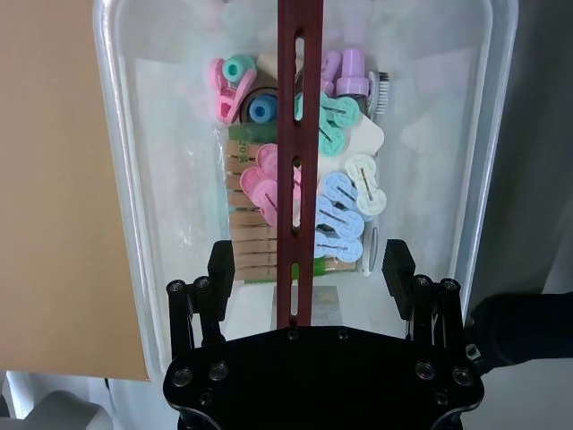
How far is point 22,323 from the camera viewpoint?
46.2 centimetres

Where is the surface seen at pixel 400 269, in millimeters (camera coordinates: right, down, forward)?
(53, 25, 161)

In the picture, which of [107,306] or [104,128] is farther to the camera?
[107,306]

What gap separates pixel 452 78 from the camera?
0.299 metres

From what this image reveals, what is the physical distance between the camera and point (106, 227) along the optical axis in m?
0.412

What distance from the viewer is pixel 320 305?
327mm

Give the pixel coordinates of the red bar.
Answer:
[297,134]

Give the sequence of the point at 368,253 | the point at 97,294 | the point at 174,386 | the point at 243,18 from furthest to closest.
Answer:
the point at 97,294 → the point at 368,253 → the point at 243,18 → the point at 174,386

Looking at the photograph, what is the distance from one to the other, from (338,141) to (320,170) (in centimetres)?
3.0

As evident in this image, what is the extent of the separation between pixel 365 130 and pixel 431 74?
72mm

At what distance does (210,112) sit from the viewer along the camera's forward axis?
316 mm

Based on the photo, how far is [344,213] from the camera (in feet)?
1.021

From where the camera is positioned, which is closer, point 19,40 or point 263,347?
point 263,347

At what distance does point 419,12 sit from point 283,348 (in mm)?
294

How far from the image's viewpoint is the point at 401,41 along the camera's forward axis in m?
0.296

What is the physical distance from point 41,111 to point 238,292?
0.283 m

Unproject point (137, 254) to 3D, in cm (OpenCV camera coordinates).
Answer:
(-8.9, 2.4, 21.1)

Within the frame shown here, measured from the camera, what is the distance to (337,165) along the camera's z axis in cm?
31.1
